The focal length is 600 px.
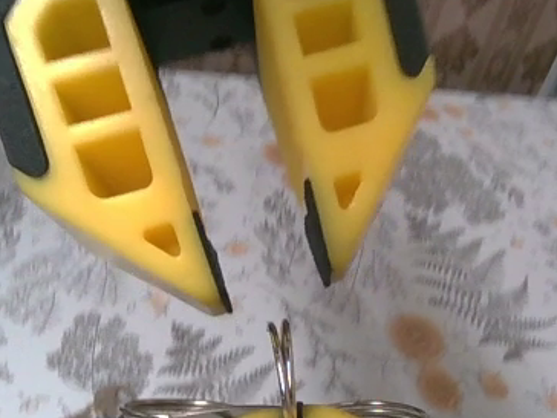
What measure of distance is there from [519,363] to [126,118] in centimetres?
37.7

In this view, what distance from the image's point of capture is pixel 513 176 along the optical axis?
0.59 meters

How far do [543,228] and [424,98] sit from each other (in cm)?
47.8

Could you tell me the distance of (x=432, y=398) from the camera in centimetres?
36.8

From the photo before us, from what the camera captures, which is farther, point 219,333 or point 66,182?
point 219,333

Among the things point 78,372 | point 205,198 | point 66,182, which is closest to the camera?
point 66,182

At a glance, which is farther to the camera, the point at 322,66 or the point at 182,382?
the point at 182,382

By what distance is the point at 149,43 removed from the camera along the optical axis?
0.485ft

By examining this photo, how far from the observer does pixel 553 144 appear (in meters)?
0.66

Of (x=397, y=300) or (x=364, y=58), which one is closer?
(x=364, y=58)

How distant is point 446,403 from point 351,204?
30.6 centimetres

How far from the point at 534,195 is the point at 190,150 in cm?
32.9

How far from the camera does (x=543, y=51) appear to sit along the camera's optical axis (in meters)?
0.81

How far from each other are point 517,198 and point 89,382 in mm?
416

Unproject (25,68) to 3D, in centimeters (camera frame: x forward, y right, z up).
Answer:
(9.8, -4.2, 2.3)

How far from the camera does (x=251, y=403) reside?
1.125 ft

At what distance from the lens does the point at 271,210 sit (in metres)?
0.48

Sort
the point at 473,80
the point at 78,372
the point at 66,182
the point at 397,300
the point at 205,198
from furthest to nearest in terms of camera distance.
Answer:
1. the point at 473,80
2. the point at 205,198
3. the point at 397,300
4. the point at 78,372
5. the point at 66,182

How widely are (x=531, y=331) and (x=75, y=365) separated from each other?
311mm

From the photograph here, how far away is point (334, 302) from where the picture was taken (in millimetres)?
416

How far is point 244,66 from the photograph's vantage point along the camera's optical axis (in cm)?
66.8

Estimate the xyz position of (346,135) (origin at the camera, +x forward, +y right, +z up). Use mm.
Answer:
(102, 12, 12)

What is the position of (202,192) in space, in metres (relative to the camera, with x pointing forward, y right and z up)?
(0.485, -0.061, 0.014)
